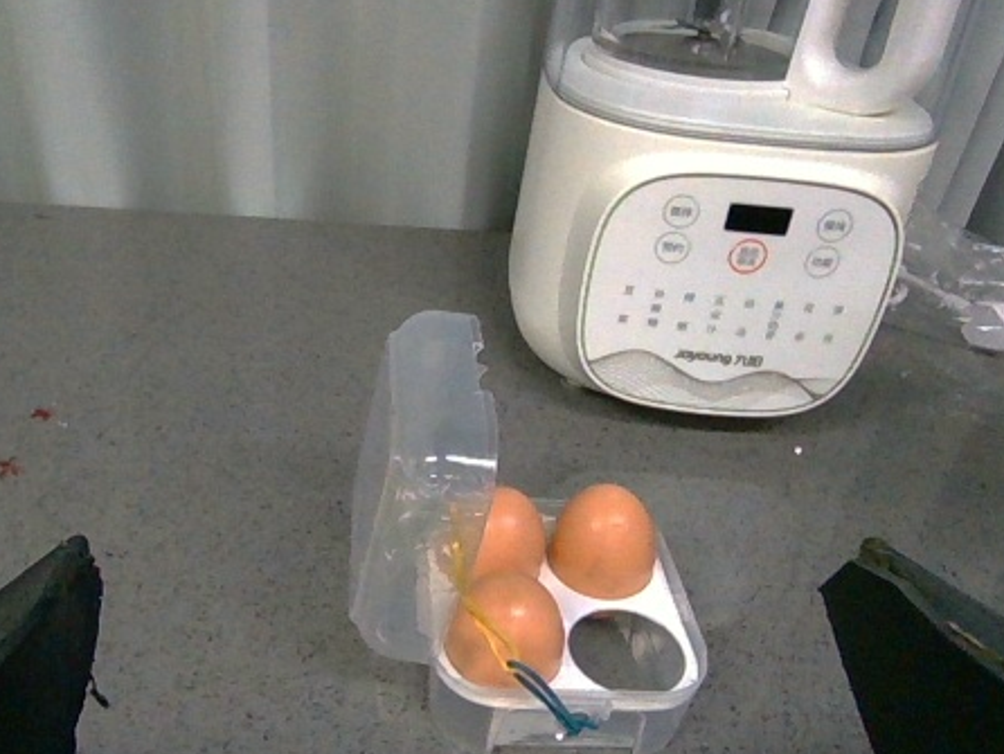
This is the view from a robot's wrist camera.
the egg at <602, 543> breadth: 0.04 m
